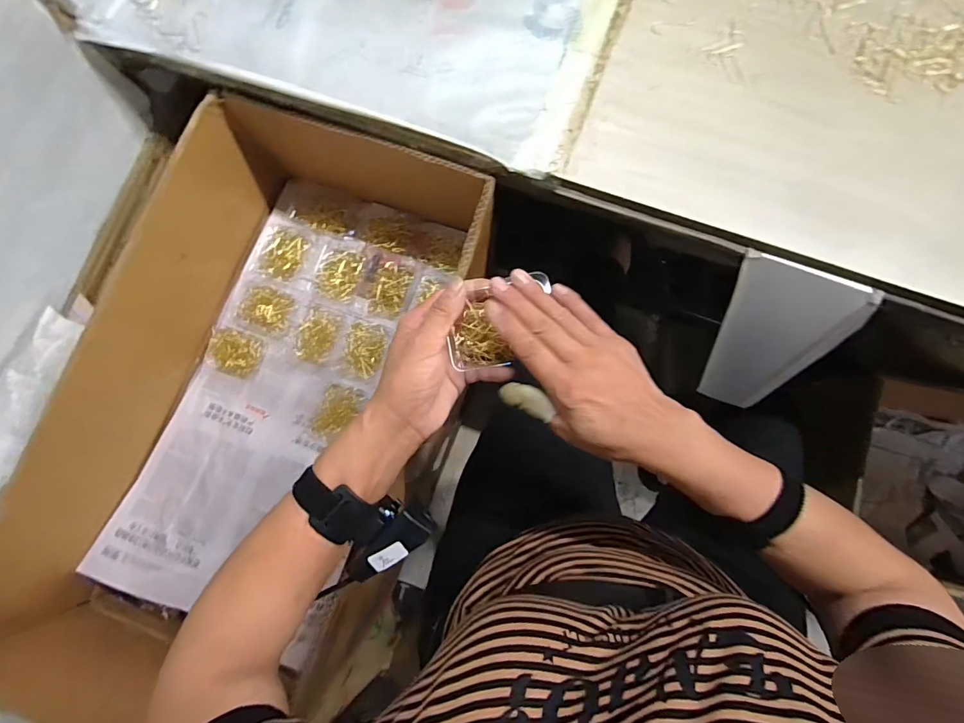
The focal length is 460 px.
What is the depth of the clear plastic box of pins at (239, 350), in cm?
57.9
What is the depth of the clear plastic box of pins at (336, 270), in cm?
59.3
